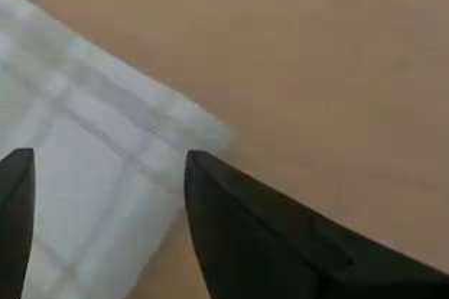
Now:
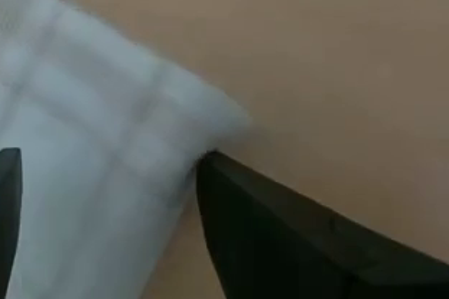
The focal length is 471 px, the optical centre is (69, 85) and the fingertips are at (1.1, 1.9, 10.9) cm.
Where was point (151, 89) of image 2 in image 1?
[160, 110]
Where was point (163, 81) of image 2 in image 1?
[169, 104]
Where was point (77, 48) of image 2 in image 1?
[104, 78]
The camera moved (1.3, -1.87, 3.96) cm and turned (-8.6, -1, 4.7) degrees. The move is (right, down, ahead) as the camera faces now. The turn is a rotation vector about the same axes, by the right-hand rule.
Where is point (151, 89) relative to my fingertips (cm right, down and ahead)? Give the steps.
Match in image 1: (160, 110)
Lens distortion: small
Without the rotation = (160, 110) rotated by (8.6, 1, -4.7) degrees = (168, 31)
Disparity in y = 31 - 89 = -58 px
Pixels from centre = 31 - 85 = -54 px
Depth = (focal length * move down - pixels from centre * move ahead) / disparity = (471 * (-1.87) - (-54) * 3.96) / (-58) = (-880.77 - (-213.84)) / (-58) = -666.93 / (-58) = 11.5 cm
Right of the camera = (x - centre x) * depth / focal length = (151 - 69) * 11.5 / 471 = 2.0 cm
Down from the camera = (y - centre y) * depth / focal length = (89 - 85) * 11.5 / 471 = 0.1 cm
Offset = (right, down, depth) - fingertips = (2.0, 0.1, 11.5) - (1.1, 1.9, 10.9) = (0.9, -1.8, 0.6) cm
Between the fingers? maybe
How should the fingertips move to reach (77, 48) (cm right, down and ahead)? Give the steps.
Match in image 1: (104, 78)
Lens distortion: small
Without the rotation = (104, 78) rotated by (8.6, 1, -4.7) degrees = (109, 3)
Disparity in y = 3 - 48 = -45 px
Pixels from centre = 3 - 85 = -82 px
Depth = (focal length * move down - pixels from centre * move ahead) / disparity = (471 * (-1.87) - (-82) * 3.96) / (-45) = (-880.77 - (-324.72)) / (-45) = -556.05 / (-45) = 12.4 cm
Right of the camera = (x - centre x) * depth / focal length = (77 - 69) * 12.4 / 471 = 0.2 cm
Down from the camera = (y - centre y) * depth / focal length = (48 - 85) * 12.4 / 471 = -1.0 cm
Offset = (right, down, depth) - fingertips = (0.2, -1.0, 12.4) - (1.1, 1.9, 10.9) = (-0.9, -2.9, 1.5) cm
Between the fingers? no
